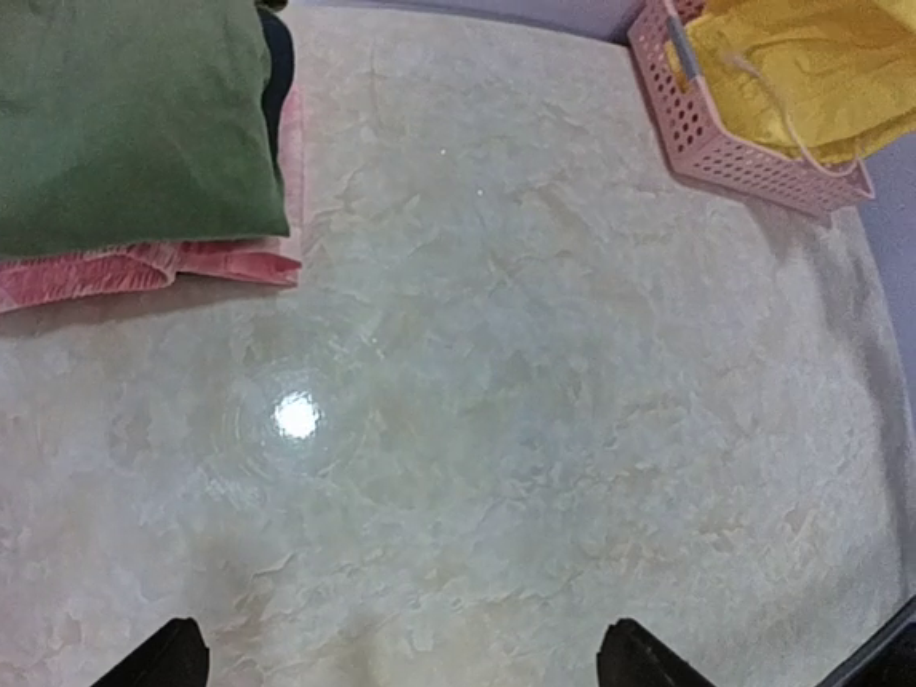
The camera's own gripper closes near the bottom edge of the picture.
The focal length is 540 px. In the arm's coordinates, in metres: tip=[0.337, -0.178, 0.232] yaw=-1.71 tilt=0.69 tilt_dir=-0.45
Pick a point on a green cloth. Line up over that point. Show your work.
Green cloth: pixel (61, 127)
Spot straight below the gripper: (305, 545)
Gap right in the image ≈ -0.133 m
Gap up in the image ≈ 0.182 m
Image right, in the arm's axes = (cos(yaw), sin(yaw)) = (cos(-1.71), sin(-1.71)) = (-0.139, -0.990)
Image up, in the arm's axes = (-sin(yaw), cos(yaw)) = (0.990, -0.139)
Move = gap right · image right + gap up · image up = -0.133 · (-0.139, -0.990) + 0.182 · (0.990, -0.139) = (0.199, 0.106) m
Target = tip + move = (0.337, -0.178) + (0.199, 0.106) = (0.536, -0.072) m
Length of the move = √(0.199² + 0.106²) = 0.225 m
Lined up to begin with (within 0.02 m)? 0.225 ≥ 0.02, so no
